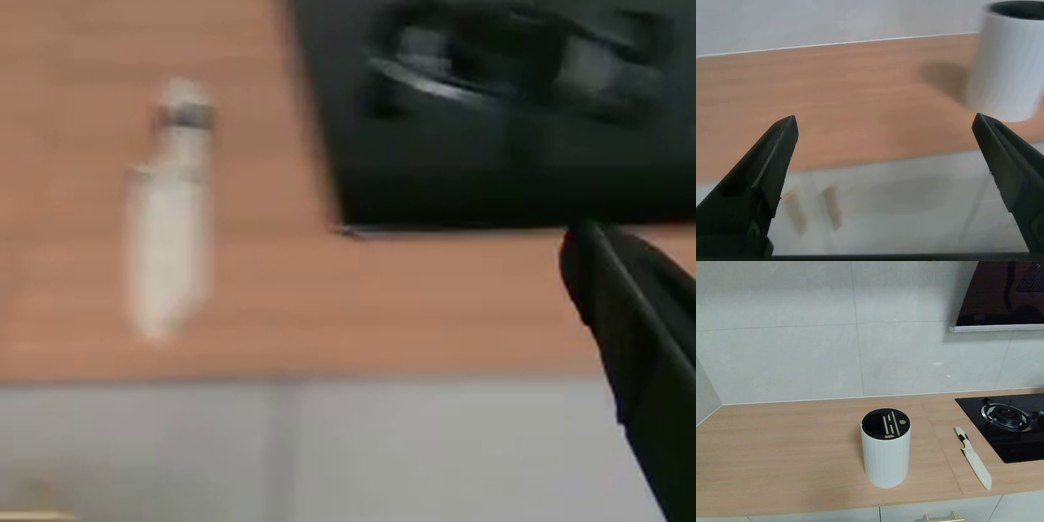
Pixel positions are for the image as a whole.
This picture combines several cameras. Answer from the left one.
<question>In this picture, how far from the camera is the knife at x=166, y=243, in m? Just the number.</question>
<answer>0.464</answer>
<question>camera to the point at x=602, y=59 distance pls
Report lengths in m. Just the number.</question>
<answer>0.697</answer>
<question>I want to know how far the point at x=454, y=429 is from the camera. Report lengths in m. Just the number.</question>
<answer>0.504</answer>
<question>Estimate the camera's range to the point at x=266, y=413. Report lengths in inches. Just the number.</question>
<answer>18.5</answer>
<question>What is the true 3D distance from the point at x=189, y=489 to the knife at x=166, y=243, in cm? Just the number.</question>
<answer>16.4</answer>
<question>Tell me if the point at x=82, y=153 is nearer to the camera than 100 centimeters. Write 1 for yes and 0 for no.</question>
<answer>1</answer>
